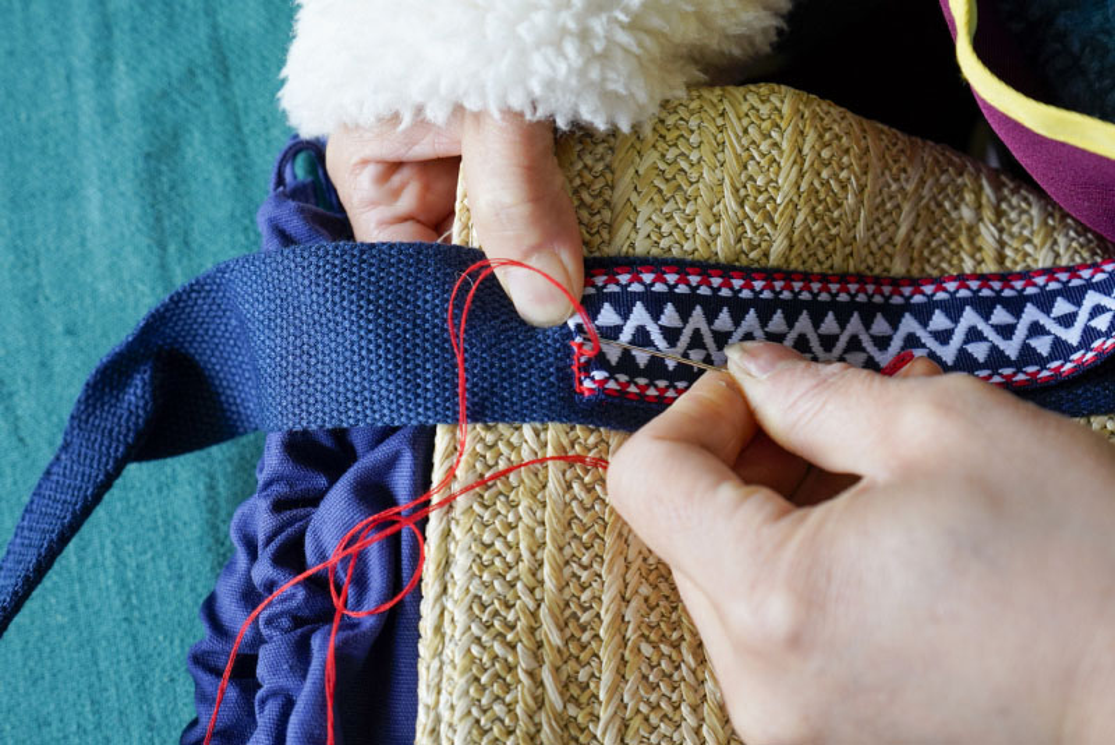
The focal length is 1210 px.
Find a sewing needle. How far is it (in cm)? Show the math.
Position in the image: (661, 355)
Edges: (600, 338), (722, 370)
Apparent size = sqrt((722 - 600)**2 + (370 - 338)**2) = 126 px
Real size ~ 2.3 cm
Depth = focal length * real size / apparent size = 1210 * 2.3 / 126 = 22.1 cm
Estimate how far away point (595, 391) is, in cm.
22.2
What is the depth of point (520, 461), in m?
0.222
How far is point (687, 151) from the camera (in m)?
0.229
